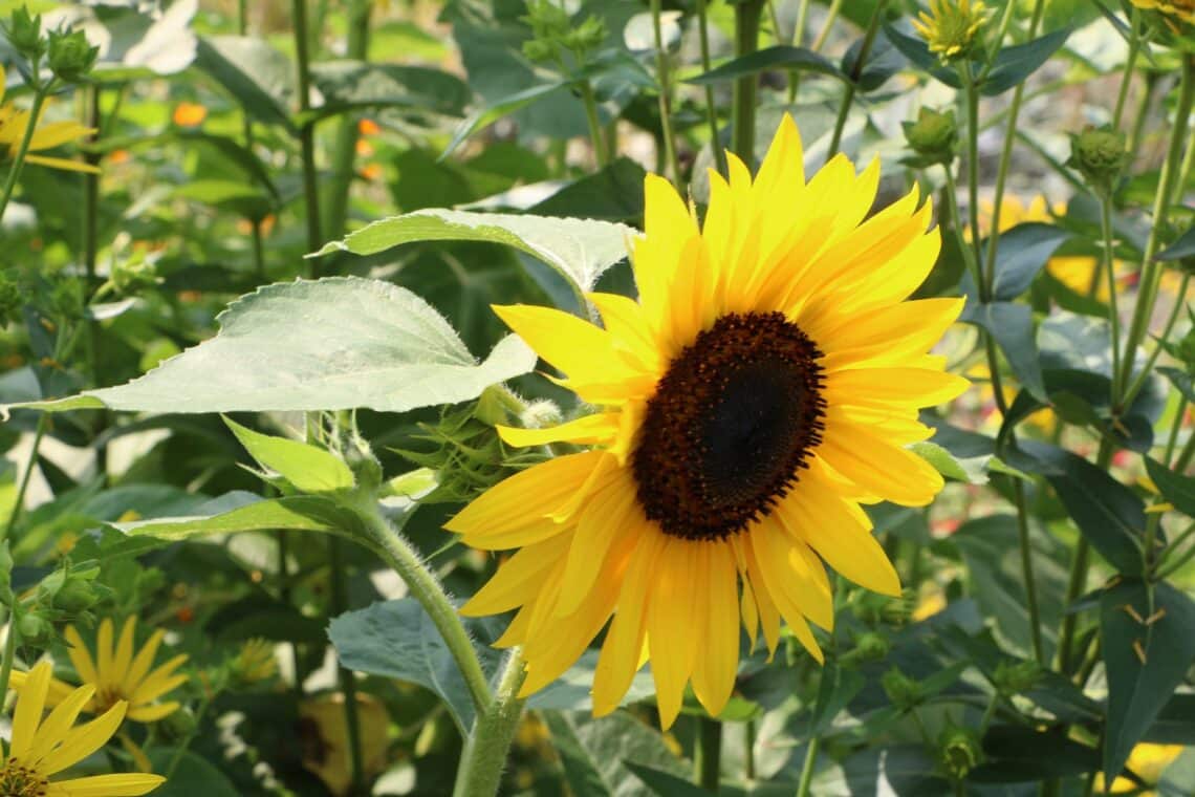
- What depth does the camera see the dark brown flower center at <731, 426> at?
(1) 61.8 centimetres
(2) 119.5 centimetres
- (1) 61.8 centimetres
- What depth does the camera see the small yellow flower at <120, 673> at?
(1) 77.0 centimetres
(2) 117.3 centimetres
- (1) 77.0 centimetres
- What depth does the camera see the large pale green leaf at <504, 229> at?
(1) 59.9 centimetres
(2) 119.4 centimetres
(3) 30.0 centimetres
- (1) 59.9 centimetres
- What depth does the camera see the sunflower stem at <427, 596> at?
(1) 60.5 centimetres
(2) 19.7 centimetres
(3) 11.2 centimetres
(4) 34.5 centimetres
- (1) 60.5 centimetres
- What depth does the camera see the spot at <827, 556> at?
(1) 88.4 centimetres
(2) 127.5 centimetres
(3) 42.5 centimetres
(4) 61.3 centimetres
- (4) 61.3 centimetres
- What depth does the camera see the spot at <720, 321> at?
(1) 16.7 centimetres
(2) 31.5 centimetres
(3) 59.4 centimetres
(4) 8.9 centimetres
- (3) 59.4 centimetres
